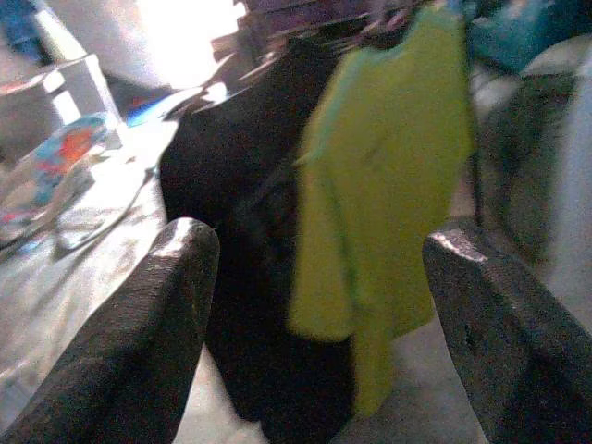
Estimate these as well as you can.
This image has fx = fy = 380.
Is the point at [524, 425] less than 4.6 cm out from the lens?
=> no
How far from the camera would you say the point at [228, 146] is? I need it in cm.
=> The distance from the camera to the point at [228, 146] is 37.1 cm.
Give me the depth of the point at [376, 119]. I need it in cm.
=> The camera sees the point at [376, 119] at a depth of 37.4 cm.
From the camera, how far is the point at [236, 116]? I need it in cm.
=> The estimated depth of the point at [236, 116] from the camera is 37.4 cm.
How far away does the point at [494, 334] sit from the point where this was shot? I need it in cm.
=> The distance from the camera to the point at [494, 334] comes out to 6.8 cm.
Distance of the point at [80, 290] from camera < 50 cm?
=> no
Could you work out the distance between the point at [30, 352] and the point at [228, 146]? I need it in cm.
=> In the real scene, the point at [30, 352] and the point at [228, 146] are separated by 105.0 cm, point to point.
